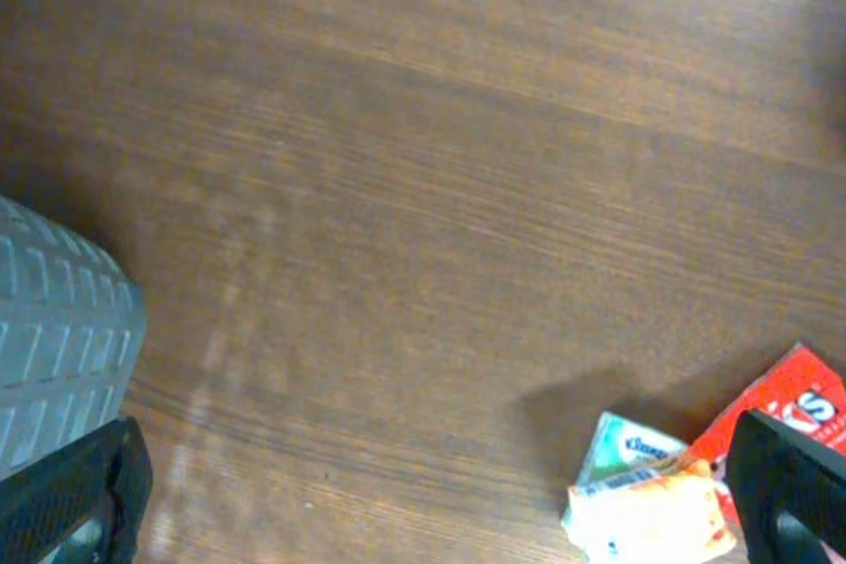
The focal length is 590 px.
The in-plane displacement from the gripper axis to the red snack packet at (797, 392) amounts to 22.1 cm right and 17.4 cm down.
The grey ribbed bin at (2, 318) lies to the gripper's left.
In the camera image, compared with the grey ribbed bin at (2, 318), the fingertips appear lower.
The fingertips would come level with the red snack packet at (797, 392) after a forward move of 21.5 cm.
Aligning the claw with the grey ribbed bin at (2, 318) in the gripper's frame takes 17.0 cm left and 5.5 cm down.
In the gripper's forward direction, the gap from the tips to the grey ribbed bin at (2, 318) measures 11.8 cm.
